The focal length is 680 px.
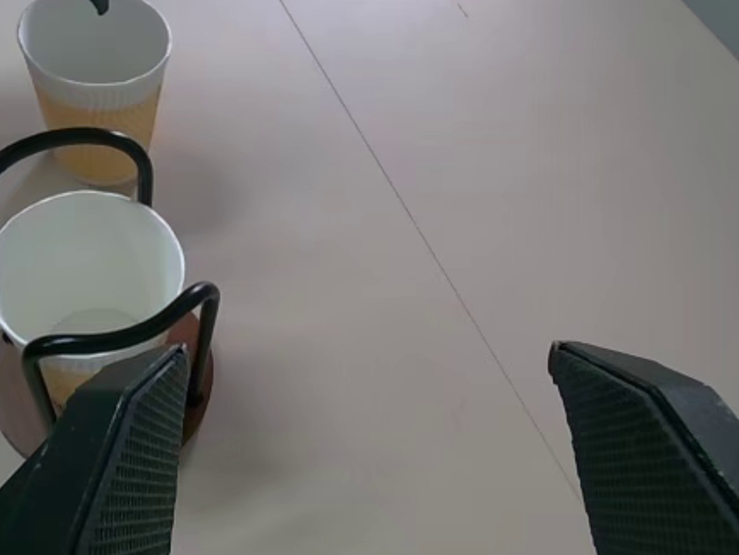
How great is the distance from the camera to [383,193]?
435 millimetres

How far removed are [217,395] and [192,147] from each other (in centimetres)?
15.9

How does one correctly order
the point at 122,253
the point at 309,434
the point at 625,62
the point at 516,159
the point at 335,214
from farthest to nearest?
1. the point at 625,62
2. the point at 516,159
3. the point at 335,214
4. the point at 309,434
5. the point at 122,253

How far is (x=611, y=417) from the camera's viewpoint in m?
0.089

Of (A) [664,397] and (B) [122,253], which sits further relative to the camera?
(B) [122,253]

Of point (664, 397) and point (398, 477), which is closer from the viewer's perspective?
point (664, 397)

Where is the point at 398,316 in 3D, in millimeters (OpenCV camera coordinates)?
(16, 23, 394)

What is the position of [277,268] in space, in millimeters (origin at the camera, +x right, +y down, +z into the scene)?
(-53, -5, 382)

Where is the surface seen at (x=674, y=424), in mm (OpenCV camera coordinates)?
(33, 16, 77)

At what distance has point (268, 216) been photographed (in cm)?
39.8

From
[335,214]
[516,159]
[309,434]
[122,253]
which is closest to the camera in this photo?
[122,253]

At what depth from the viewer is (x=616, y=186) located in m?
0.512

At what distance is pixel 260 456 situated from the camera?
0.324 metres

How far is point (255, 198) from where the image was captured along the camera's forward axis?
0.402 metres

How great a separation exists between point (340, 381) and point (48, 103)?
0.666 feet

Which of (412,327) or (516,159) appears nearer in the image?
(412,327)

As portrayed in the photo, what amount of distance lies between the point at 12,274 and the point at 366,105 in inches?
11.42

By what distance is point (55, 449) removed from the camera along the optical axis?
0.221 feet

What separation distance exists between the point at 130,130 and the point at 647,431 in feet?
1.029

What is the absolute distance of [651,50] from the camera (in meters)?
0.620

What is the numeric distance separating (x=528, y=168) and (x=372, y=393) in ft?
0.716

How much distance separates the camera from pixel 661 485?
0.251 ft

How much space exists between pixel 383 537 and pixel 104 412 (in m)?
0.279
